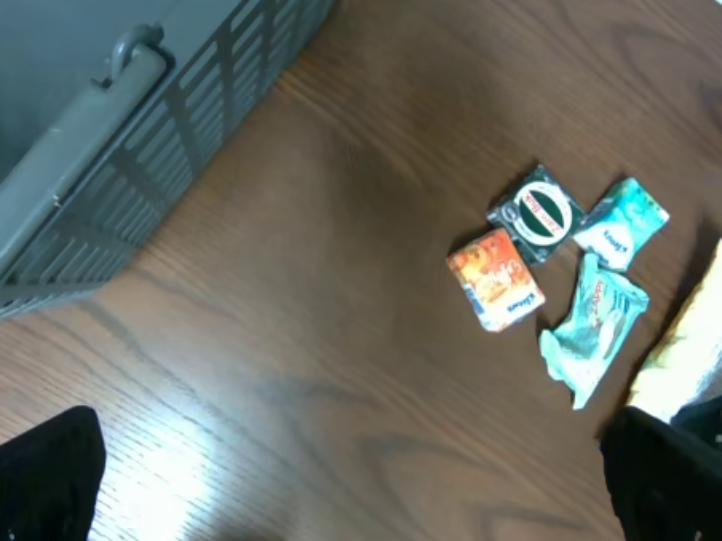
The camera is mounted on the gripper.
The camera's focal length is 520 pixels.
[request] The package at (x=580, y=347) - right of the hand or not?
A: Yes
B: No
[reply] A
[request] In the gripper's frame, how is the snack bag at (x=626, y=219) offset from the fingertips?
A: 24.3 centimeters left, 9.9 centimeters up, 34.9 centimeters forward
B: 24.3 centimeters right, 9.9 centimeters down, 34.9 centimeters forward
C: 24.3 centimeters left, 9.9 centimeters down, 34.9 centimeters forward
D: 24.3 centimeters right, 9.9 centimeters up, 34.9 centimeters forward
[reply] B
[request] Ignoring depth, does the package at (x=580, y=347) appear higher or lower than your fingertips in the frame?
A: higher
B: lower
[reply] A
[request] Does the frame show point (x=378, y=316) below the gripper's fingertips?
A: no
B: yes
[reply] A
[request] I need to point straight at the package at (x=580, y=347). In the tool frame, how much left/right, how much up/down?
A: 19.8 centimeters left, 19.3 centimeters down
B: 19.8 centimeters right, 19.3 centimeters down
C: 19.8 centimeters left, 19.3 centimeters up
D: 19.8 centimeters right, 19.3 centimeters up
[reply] B
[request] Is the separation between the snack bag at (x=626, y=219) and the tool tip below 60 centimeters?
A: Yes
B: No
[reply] A
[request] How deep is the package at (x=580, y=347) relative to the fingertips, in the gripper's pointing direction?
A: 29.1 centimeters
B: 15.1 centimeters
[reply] A
